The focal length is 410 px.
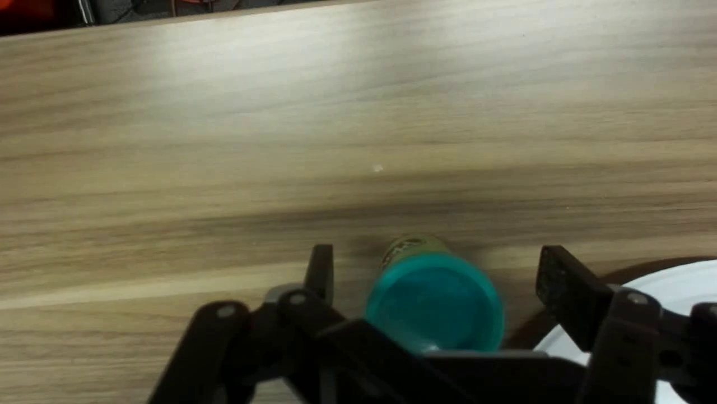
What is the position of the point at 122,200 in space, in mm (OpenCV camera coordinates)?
(-116, -2, 201)

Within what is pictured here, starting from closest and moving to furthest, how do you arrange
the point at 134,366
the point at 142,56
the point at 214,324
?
the point at 214,324
the point at 142,56
the point at 134,366

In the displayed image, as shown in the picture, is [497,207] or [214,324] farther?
[497,207]

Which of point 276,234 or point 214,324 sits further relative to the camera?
point 276,234

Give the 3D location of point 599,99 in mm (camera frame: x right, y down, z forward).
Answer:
(107, -47, 184)

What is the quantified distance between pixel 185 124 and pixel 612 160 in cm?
19.9

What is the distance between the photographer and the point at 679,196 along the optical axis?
191mm

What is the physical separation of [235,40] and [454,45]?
0.319 feet

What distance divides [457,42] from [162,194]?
0.15 meters

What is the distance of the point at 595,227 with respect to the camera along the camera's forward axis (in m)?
0.20

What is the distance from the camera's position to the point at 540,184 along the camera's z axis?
19.3 cm

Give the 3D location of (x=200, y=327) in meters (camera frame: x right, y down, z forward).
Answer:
(-0.040, 0.031, 0.102)

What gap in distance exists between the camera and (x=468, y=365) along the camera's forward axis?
9.3 cm

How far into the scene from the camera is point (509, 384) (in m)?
0.09

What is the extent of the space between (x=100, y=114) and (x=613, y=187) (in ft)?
0.80

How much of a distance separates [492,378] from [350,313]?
12.6 centimetres

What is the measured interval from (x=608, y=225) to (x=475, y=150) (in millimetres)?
73

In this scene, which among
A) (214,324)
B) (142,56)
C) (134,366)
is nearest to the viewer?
(214,324)

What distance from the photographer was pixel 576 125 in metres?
0.19

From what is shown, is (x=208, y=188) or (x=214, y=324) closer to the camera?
(x=214, y=324)

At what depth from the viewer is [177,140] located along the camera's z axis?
194 millimetres

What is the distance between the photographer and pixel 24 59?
0.619 ft

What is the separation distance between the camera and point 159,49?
0.19 meters
